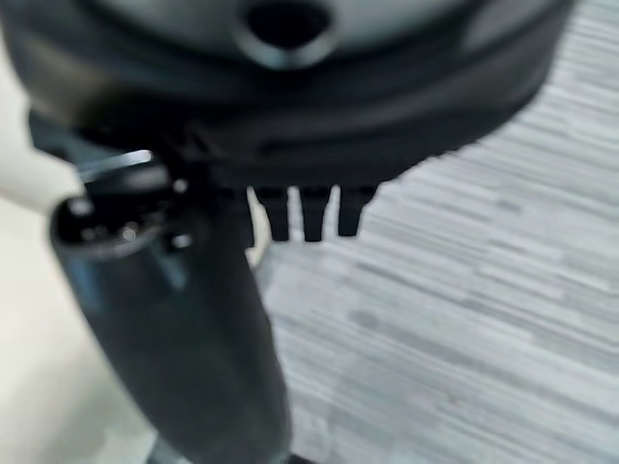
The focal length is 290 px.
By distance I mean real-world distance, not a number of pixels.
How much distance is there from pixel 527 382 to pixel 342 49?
0.754 m

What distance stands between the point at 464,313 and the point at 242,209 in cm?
67.0

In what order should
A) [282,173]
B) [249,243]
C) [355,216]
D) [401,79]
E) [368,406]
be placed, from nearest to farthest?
[401,79]
[282,173]
[249,243]
[355,216]
[368,406]

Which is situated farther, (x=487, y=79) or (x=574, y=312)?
(x=574, y=312)

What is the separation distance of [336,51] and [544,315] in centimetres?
80.1

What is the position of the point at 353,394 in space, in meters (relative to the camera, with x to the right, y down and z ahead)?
(0.085, 0.293, 0.559)

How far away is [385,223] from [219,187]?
2.231 ft

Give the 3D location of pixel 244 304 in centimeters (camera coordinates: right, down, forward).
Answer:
(-1.7, 1.6, 7.5)

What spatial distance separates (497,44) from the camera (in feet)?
0.129

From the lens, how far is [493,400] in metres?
0.564

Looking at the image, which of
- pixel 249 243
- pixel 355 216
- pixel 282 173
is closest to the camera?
pixel 282 173

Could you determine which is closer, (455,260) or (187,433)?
(187,433)

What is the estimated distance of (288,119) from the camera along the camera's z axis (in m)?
0.048

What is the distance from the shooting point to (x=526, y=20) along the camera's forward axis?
0.133 ft

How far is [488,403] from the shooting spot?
1.841ft

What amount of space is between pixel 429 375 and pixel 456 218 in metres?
0.376

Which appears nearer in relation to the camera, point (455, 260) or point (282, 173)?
point (282, 173)

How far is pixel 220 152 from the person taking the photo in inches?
2.21

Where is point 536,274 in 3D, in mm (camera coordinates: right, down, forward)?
(523, 74, 672)

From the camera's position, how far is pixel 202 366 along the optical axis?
70mm

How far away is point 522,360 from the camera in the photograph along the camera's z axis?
595mm

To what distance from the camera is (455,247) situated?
0.694 m

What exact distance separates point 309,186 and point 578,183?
1022mm
